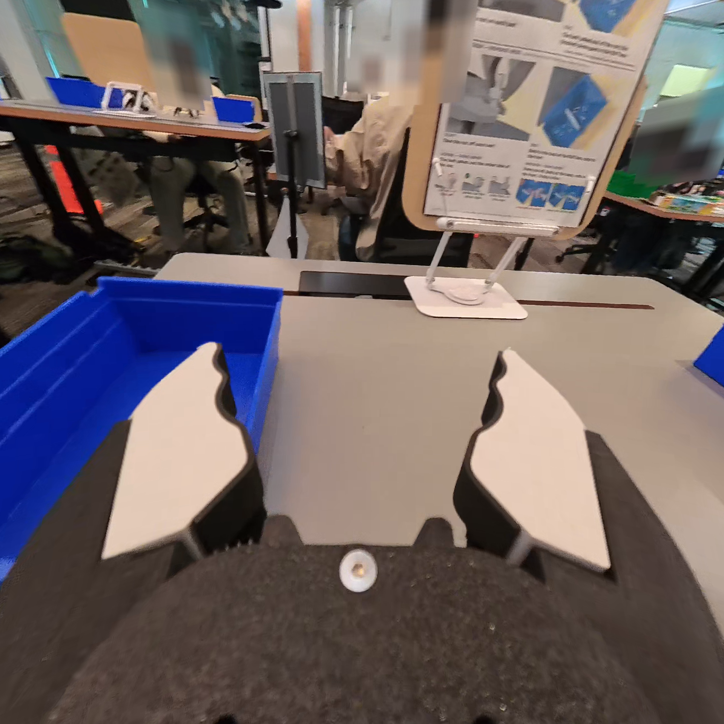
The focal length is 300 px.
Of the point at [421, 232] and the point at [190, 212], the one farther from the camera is the point at [190, 212].
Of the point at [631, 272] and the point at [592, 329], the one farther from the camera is the point at [631, 272].
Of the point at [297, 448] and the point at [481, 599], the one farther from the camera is the point at [297, 448].
